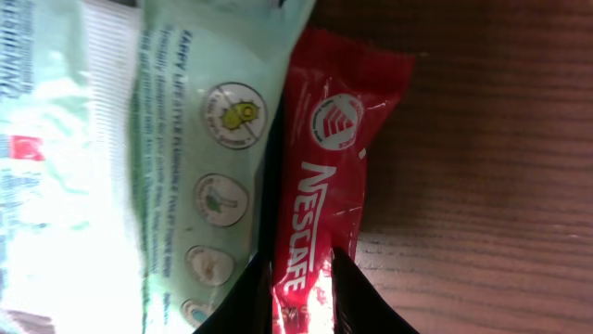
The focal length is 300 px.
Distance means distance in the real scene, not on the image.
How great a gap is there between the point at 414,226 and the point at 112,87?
0.09 metres

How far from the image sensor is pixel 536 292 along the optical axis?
0.10 m

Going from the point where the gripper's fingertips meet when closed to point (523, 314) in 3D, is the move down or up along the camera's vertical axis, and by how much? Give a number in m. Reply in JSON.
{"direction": "down", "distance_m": 0.018}

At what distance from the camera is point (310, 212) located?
8.0cm

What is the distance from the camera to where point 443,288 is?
10.6cm

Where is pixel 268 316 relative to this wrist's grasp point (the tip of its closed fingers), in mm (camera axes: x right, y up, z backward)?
(-7, -9, 8)

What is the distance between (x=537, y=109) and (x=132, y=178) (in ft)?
0.35

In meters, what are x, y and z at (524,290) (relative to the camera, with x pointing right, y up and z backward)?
(0.080, -0.043, -0.103)

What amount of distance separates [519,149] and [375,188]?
0.04 m

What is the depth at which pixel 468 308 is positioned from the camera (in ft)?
0.35

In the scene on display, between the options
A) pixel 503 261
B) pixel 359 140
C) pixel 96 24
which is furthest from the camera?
pixel 503 261

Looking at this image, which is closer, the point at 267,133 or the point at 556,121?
the point at 267,133

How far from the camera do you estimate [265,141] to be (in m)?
0.06

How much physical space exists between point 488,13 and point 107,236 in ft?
0.36

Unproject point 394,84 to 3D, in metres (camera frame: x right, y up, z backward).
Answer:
(0.026, 0.021, -0.077)

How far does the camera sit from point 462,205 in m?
0.10

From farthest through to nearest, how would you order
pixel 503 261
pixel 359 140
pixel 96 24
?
pixel 503 261
pixel 359 140
pixel 96 24

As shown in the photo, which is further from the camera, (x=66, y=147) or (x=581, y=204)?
(x=581, y=204)

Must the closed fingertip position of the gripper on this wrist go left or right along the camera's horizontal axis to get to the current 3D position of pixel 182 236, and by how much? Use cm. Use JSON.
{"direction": "left", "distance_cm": 2.5}

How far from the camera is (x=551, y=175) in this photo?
0.09m

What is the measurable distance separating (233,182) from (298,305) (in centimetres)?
5.0

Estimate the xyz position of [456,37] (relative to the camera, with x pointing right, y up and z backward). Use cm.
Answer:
(4.5, 3.5, -8.2)

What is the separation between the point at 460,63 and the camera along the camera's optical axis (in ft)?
0.28

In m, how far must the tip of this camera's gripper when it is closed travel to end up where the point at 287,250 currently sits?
0.02

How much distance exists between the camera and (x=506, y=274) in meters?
0.10

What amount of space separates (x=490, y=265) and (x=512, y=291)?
14mm

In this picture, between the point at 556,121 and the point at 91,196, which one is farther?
the point at 556,121
